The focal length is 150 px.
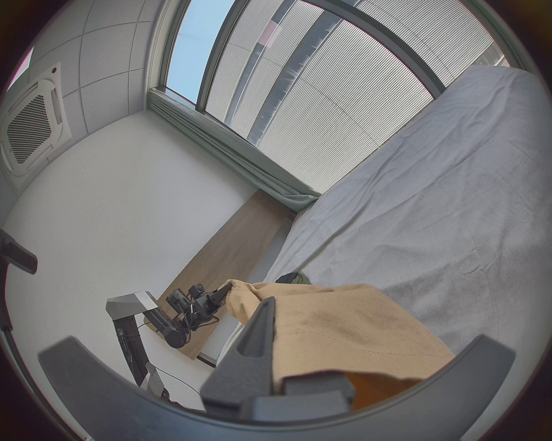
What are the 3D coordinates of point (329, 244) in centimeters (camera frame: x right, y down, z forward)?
(23.7, 10.8, 62.9)

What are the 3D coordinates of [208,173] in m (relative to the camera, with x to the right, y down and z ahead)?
(-0.678, -0.471, 1.379)

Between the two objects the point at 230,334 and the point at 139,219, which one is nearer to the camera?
the point at 230,334

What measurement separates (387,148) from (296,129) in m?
0.71

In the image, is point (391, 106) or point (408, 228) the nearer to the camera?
point (408, 228)

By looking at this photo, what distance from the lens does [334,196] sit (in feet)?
3.25

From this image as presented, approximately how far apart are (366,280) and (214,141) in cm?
159.5

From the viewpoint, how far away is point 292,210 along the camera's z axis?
1.55 meters

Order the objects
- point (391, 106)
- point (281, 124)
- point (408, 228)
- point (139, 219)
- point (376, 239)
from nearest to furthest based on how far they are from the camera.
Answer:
1. point (408, 228)
2. point (376, 239)
3. point (391, 106)
4. point (139, 219)
5. point (281, 124)

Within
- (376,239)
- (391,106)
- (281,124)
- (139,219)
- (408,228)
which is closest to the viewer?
(408,228)

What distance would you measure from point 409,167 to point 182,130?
2.01 m

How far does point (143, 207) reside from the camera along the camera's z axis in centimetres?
92.2

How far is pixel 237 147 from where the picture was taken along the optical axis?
1.27 m

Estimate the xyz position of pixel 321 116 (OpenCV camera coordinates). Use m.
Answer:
(0.347, -0.788, 0.959)

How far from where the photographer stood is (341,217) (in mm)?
706

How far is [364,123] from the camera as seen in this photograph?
0.86 metres

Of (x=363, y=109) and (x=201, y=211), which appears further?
(x=201, y=211)

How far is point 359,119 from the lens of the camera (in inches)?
33.95

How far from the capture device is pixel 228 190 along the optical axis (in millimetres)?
1396

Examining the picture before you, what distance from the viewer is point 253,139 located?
1302 mm

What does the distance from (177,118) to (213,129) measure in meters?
0.57

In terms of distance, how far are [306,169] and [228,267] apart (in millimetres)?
1033

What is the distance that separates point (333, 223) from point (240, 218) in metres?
0.79
